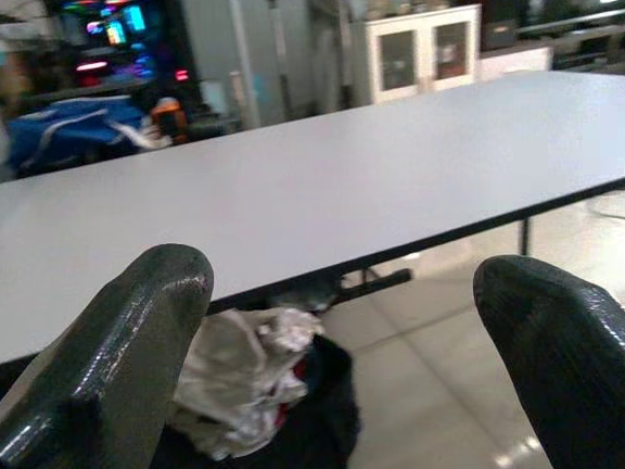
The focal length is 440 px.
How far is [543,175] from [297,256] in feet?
1.037

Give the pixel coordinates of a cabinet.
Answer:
[423,49]

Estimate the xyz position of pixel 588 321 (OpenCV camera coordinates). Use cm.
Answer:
(4.3, 1.3, 6.9)

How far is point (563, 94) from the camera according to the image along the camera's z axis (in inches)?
35.14

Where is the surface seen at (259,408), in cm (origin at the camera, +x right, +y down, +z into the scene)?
(-10.3, 34.1, 87.3)

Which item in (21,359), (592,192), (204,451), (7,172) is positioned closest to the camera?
(21,359)

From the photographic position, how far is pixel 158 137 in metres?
1.050

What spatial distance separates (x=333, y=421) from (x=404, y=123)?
1.997 feet

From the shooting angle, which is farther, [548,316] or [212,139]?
[212,139]

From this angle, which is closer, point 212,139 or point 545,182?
point 545,182

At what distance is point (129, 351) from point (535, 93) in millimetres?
1045

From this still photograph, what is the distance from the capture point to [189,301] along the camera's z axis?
0.298 feet

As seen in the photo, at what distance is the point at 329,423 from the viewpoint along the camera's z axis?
88.9 centimetres

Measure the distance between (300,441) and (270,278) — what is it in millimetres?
596

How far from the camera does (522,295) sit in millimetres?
85

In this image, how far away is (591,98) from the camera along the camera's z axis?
0.841 m

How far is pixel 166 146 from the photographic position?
102.7 cm

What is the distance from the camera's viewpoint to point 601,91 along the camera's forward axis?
0.870 m
